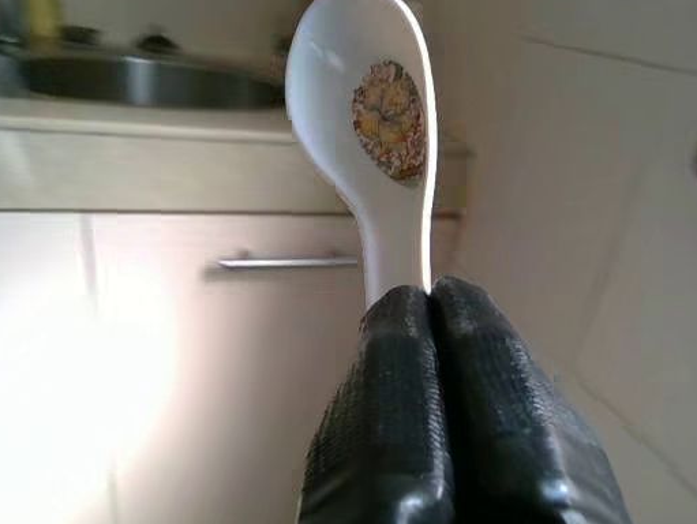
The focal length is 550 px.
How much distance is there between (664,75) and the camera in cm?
38.9

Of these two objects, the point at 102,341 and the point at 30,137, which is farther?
the point at 102,341

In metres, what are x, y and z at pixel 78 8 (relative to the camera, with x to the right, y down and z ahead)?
(-0.451, -0.424, 0.954)

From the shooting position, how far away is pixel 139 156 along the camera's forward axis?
53.2 cm

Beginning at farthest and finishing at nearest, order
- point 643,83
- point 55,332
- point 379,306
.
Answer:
point 55,332, point 643,83, point 379,306

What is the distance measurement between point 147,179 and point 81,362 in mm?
225

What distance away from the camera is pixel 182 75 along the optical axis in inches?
36.80

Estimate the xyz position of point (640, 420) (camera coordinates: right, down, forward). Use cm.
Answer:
(22.3, 12.2, 40.9)

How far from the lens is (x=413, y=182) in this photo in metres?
0.13

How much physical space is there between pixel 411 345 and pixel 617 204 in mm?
421

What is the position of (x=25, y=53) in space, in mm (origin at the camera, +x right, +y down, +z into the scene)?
(-470, -303, 834)

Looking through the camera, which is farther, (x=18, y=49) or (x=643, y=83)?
(x=18, y=49)

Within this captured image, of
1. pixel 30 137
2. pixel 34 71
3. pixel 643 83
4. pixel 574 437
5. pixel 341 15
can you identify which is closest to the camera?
pixel 574 437

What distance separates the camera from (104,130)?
51.3 cm

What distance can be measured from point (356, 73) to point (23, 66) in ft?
2.74

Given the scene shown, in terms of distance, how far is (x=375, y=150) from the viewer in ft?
0.47

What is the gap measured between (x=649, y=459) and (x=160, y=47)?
0.94 m

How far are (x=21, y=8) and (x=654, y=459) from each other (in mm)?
1054

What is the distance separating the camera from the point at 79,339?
0.60 metres

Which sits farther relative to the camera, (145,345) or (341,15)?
(145,345)

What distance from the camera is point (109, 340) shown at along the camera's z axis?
0.61 metres

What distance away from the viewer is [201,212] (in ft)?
1.89
